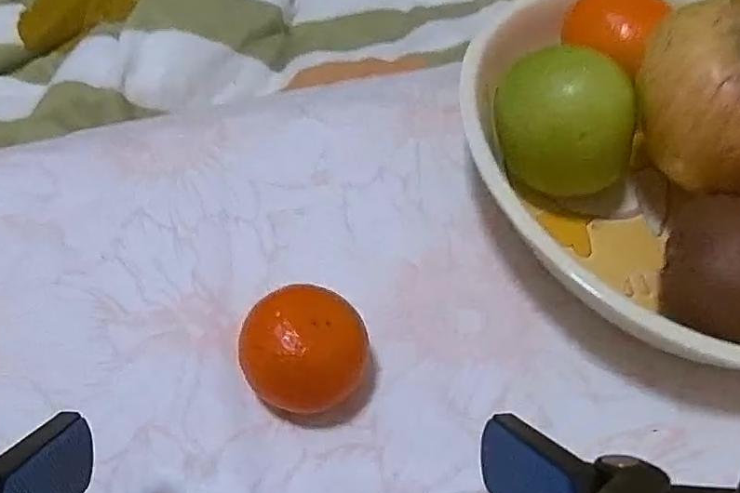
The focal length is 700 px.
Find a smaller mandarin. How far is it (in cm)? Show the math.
Pixel: (302, 342)
Edges: (303, 284), (303, 415)
Size in the image = 415 - 284 = 131 px
Actual size ≈ 3.7 cm
Distance from the camera = focal length · actual size / size in the image = 700 · 3.7 / 131 = 19.8 cm
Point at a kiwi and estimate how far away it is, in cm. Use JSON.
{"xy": [731, 284], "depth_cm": 17.5}
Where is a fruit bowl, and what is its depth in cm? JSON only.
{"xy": [623, 217], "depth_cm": 23.4}
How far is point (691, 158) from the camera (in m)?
0.192
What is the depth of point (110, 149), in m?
0.279
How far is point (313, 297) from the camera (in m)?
0.196
